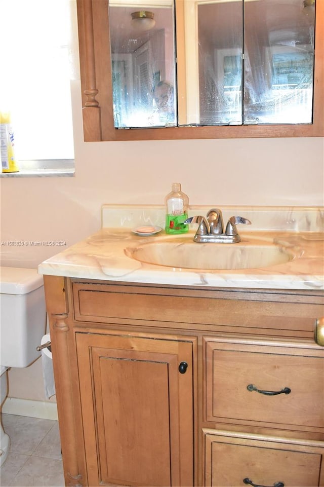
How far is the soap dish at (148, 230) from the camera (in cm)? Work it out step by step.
Edge pixels: (132, 232), (162, 229)
True size: about 9.7 cm
Apparent size = sqrt((162 - 132)^2 + (232 - 229)^2) = 30 px
Focal length: about 440 px
Distance from the camera = focal length * true size / apparent size = 440 * 9.7 / 30 = 142.3 cm
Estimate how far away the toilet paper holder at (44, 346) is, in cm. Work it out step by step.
Edge pixels: (36, 347), (51, 347)
True size: about 4.8 cm
Apparent size = 51 - 36 = 15 px
Distance from the camera = focal length * true size / apparent size = 440 * 4.8 / 15 = 140.8 cm
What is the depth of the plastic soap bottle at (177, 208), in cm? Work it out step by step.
Edge pixels: (177, 182), (176, 234)
True size: about 16.8 cm
Apparent size = sqrt((177 - 176)^2 + (234 - 182)^2) = 52 px
Distance from the camera = focal length * true size / apparent size = 440 * 16.8 / 52 = 142.2 cm
